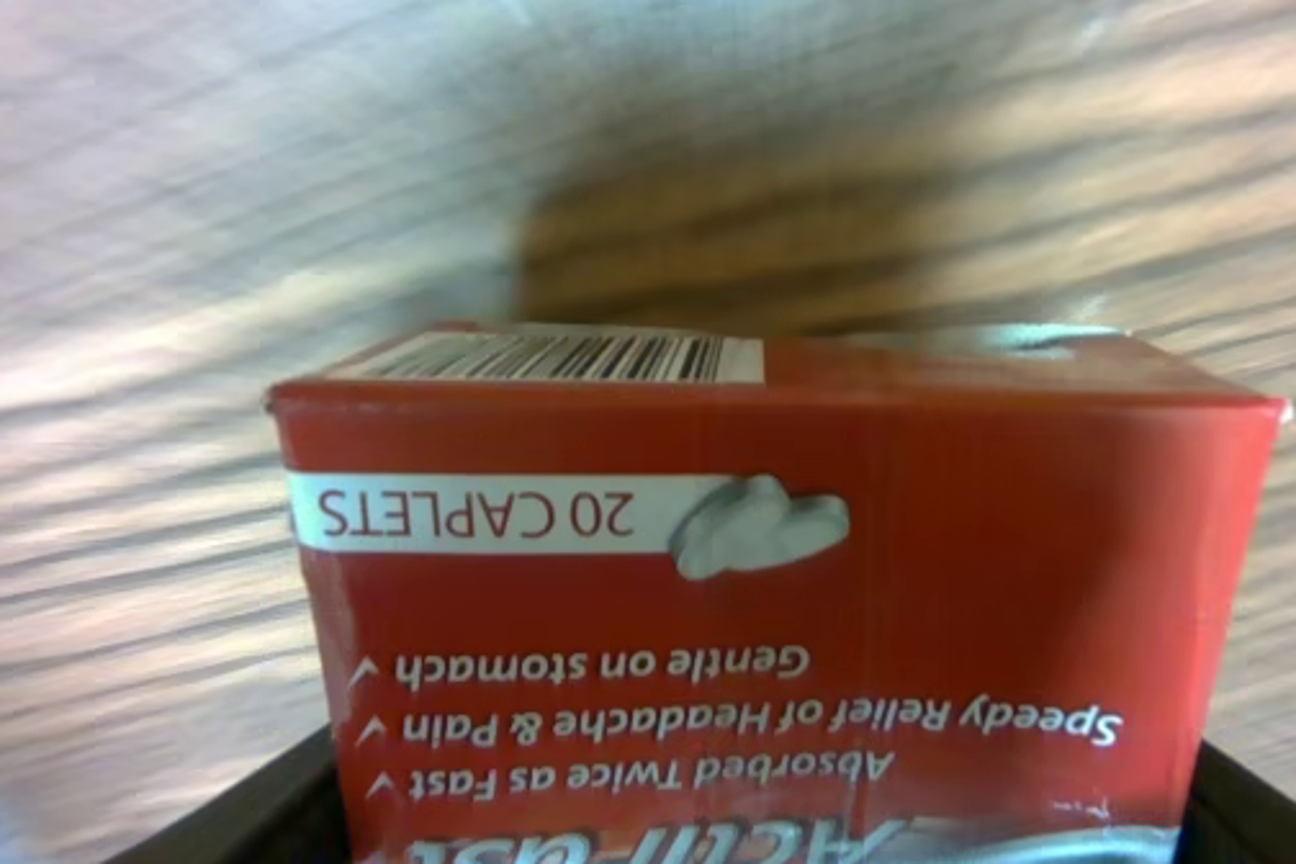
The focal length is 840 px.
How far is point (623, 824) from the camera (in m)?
0.07
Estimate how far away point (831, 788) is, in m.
0.07
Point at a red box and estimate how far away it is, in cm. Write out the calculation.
Position in the image: (772, 600)
Edge pixels: (312, 597), (1230, 597)
Size in pixels = 1230 − 312 = 918 px
Physical size ≈ 6.9 cm
Depth = focal length × physical size ÷ size in pixels = 840 × 6.9 ÷ 918 = 6.3 cm
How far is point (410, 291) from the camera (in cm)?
10.7
